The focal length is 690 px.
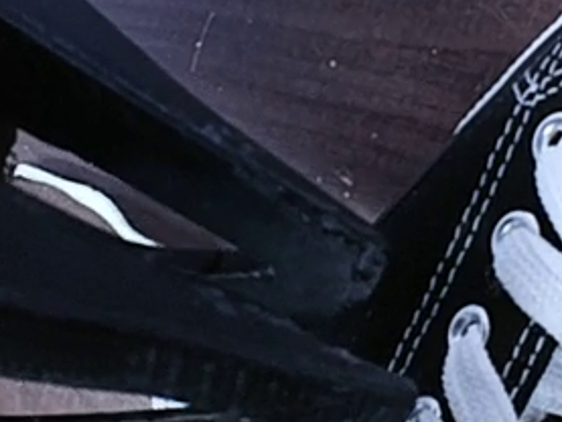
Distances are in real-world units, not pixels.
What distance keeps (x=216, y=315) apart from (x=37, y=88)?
0.039 meters

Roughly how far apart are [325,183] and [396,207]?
1.69 inches

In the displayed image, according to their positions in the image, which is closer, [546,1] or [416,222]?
[416,222]

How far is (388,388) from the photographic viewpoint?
75 mm

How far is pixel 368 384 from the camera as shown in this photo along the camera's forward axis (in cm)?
7.3

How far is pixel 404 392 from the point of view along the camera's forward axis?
7.7 cm

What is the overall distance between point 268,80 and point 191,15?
38mm

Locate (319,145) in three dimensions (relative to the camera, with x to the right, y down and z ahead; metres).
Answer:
(0.010, -0.016, 0.170)

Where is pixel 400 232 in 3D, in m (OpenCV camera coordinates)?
(0.022, 0.004, 0.124)

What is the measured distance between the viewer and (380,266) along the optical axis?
98mm

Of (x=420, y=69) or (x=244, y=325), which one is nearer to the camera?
(x=244, y=325)

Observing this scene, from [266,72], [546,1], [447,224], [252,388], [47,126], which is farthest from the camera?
[266,72]

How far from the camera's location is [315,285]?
0.100 metres

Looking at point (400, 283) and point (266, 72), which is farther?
point (266, 72)

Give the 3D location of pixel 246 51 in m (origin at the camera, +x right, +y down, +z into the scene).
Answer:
(-0.010, -0.044, 0.186)

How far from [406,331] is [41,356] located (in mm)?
76

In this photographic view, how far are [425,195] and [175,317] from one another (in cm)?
7.1

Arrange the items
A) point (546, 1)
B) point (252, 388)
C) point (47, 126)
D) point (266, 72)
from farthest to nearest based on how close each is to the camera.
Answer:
point (266, 72) → point (546, 1) → point (47, 126) → point (252, 388)

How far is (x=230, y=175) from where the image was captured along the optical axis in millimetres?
89

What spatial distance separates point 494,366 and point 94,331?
2.59 inches

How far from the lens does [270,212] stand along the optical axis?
0.092 m

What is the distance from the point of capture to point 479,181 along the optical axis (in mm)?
113

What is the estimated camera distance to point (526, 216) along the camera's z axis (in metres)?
0.103
